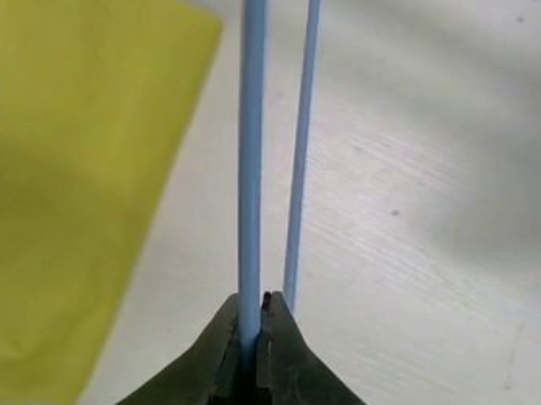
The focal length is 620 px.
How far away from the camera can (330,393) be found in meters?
0.08

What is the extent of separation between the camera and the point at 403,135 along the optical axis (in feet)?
1.26

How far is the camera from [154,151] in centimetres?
35.4

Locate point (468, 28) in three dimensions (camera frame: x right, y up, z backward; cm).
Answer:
(12.8, 11.2, -39.6)

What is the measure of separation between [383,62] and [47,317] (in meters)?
0.25

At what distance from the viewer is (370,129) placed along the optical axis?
383 mm

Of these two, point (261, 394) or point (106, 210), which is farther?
point (106, 210)

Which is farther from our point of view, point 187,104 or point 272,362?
point 187,104

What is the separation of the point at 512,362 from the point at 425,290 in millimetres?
68

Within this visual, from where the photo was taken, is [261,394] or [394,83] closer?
[261,394]

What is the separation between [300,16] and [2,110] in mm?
188

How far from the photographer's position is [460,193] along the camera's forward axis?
37.9 centimetres

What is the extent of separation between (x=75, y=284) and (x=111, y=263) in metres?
0.02

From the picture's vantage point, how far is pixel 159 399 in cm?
8.2

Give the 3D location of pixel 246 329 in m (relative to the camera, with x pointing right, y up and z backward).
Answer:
(-0.004, -0.024, -0.113)

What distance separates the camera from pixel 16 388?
1.113ft

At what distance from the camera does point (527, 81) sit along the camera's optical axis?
0.39 m

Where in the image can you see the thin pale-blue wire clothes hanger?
(254,83)
